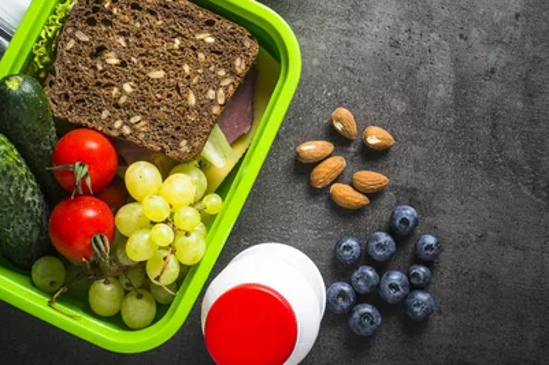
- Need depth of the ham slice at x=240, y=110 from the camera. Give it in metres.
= 0.673
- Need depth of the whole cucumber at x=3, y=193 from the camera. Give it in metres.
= 0.609
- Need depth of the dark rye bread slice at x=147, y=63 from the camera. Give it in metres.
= 0.657
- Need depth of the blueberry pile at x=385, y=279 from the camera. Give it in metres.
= 0.719
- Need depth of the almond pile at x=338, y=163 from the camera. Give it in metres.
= 0.718
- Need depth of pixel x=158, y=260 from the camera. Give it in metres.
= 0.634
